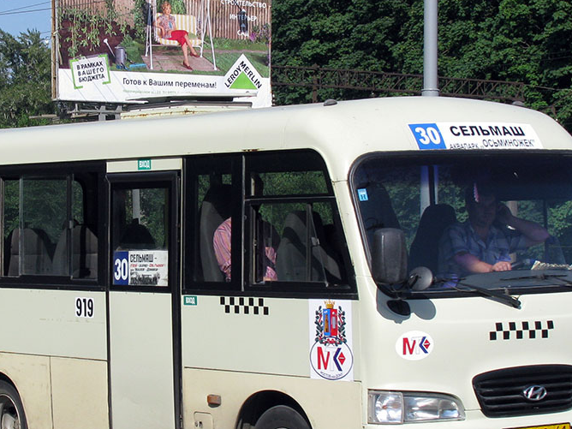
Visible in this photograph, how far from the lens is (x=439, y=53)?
5289cm

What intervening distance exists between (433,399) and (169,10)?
31194 millimetres

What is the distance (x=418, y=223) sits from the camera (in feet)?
24.3

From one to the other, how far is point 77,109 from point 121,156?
26903 millimetres

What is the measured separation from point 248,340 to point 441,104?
200 cm

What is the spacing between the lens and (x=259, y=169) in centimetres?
802

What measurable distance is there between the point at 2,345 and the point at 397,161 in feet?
13.5

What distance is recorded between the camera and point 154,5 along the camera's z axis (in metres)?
36.7

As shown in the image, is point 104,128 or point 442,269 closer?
point 442,269

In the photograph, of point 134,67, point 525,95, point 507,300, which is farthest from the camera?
point 525,95

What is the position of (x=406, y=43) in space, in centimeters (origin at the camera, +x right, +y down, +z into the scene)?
(579, -824, 5830)

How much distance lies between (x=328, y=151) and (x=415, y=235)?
0.74 metres

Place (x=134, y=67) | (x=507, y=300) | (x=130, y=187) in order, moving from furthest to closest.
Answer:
1. (x=134, y=67)
2. (x=130, y=187)
3. (x=507, y=300)

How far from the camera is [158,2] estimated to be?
3679 cm

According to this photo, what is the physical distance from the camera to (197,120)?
856 cm

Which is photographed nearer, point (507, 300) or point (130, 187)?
point (507, 300)

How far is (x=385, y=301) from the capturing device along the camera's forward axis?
7.05 meters

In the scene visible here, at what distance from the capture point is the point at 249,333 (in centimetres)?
788

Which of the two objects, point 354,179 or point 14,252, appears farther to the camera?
point 14,252

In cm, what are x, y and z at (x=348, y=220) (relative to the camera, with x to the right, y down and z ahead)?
(38, 4, 726)

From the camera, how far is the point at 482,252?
754 centimetres

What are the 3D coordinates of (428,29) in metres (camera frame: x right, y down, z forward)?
(2.05, -2.67, 17.48)

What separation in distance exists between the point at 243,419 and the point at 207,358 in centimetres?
50
